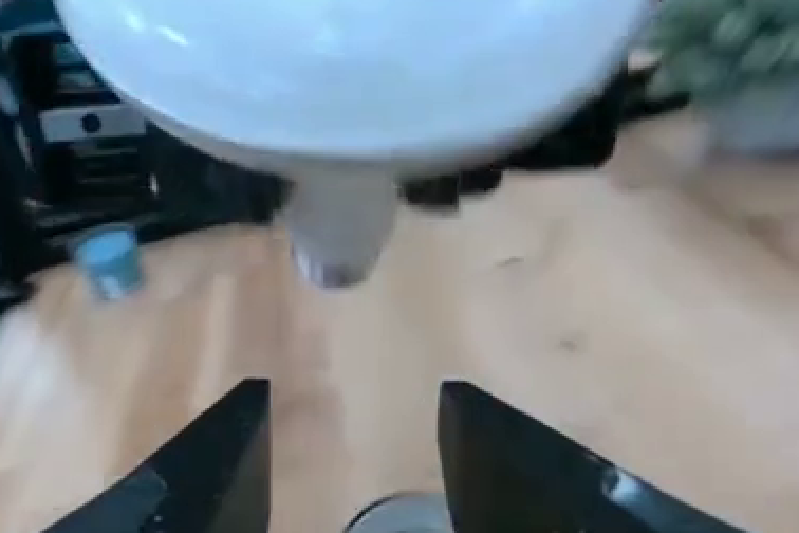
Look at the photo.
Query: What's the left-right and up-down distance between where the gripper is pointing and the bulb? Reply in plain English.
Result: Aligning the claw with the bulb in the end effector's frame takes 1.4 cm to the left and 5.7 cm up.
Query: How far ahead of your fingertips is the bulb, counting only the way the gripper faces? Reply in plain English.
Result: In the gripper's forward direction, the gap from the tips to the bulb measures 1.8 cm.
